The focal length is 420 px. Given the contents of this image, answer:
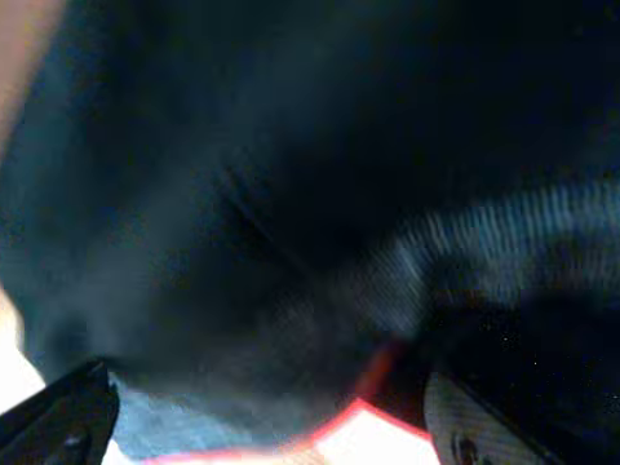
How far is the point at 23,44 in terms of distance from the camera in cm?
23.9

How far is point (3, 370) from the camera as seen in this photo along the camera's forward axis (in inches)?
10.98

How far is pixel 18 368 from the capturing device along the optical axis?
0.27 m

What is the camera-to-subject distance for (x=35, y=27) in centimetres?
23.2

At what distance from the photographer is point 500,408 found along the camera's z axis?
0.07 metres

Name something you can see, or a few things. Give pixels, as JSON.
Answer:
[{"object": "black trousers", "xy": [310, 194]}]

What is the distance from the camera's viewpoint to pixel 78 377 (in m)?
0.08
